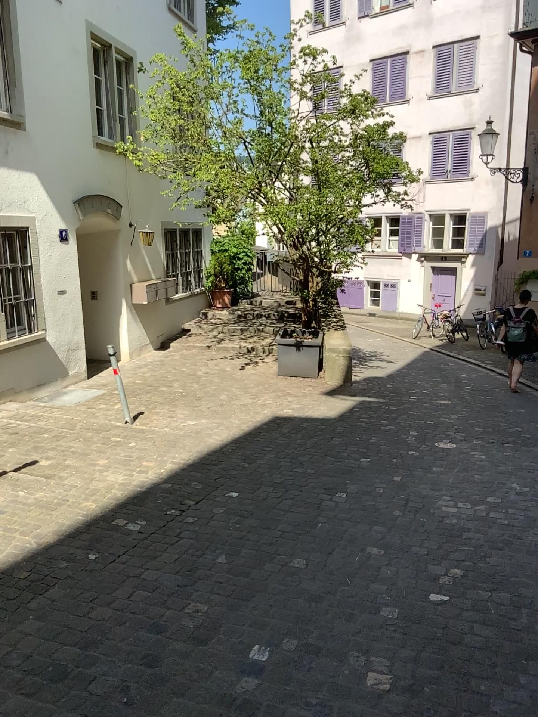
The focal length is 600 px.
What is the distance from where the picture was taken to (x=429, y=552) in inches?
133

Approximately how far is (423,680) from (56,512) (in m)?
2.57

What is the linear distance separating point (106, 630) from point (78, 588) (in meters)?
0.43

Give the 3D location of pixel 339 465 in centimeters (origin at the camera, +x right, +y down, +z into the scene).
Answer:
(57, 90, 495)

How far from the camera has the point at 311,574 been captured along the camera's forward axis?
3.09 meters

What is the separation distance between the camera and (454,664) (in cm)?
237

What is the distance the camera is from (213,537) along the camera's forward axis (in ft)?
11.6

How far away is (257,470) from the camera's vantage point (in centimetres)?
482

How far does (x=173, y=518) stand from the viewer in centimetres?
384

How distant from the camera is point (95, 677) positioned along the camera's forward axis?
2.27 m

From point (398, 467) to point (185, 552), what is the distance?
7.12 ft

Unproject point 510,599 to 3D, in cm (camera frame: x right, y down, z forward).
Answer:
(115, 116, 286)

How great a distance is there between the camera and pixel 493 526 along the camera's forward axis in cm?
372

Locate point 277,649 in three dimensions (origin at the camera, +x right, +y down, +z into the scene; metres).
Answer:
(0.03, 1.21, 2.45)

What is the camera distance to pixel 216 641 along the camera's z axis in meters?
2.51
